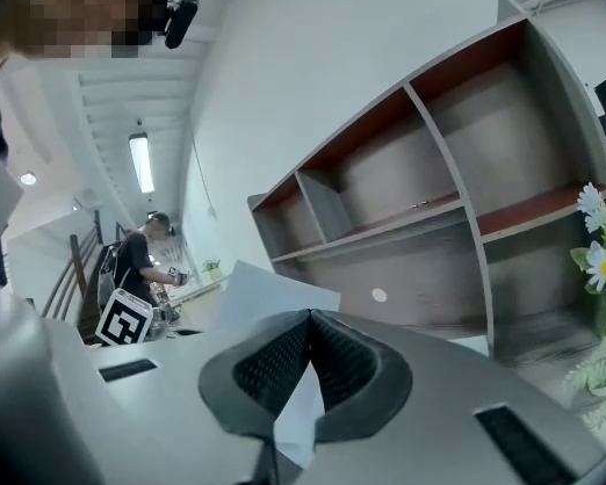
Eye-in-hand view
the surface at column 186, row 91 or the surface at column 416, row 312 farther away ... The surface at column 186, row 91
the surface at column 187, row 296 or the surface at column 333, row 280 farther away ... The surface at column 187, row 296
the surface at column 235, row 210 or the surface at column 258, row 171 farther away ... The surface at column 235, row 210
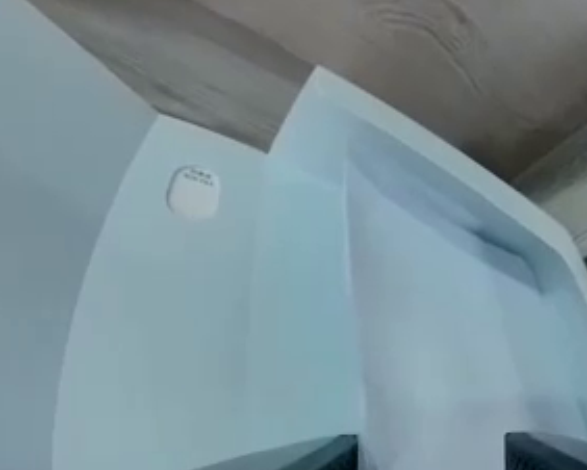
the surface at column 275, row 215 or the surface at column 217, row 416 farther away ... The surface at column 275, row 215
the surface at column 227, row 279 or the surface at column 448, row 188 farther away ... The surface at column 448, row 188
the surface at column 225, row 331 or the surface at column 523, row 73 farther away ... The surface at column 523, row 73
